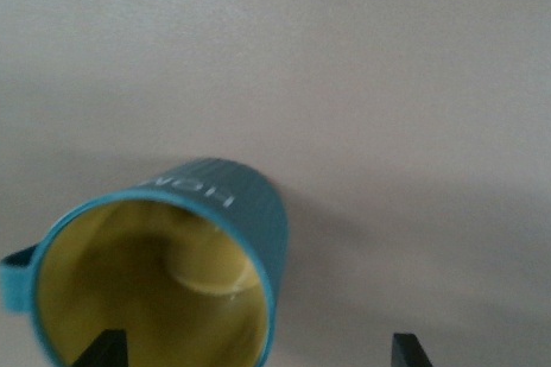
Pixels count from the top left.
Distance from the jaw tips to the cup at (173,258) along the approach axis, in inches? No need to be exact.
3
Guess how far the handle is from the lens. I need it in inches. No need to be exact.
7
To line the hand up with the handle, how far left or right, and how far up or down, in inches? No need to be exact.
4 to the left and 1 up
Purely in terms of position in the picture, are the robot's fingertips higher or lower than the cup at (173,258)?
lower
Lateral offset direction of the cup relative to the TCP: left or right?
left
